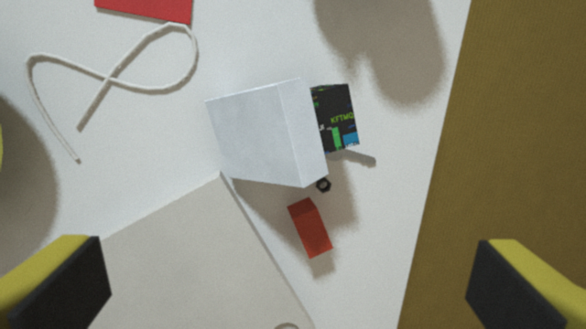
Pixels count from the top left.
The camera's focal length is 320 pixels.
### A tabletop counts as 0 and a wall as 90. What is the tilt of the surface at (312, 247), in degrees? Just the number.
0

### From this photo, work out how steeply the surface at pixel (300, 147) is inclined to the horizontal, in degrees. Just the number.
32

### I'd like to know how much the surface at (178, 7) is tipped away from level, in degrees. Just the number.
0

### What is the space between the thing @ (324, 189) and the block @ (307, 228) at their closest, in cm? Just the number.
1.1

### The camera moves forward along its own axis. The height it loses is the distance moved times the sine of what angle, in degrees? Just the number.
73

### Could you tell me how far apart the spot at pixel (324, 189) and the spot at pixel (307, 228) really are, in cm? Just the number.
4.4

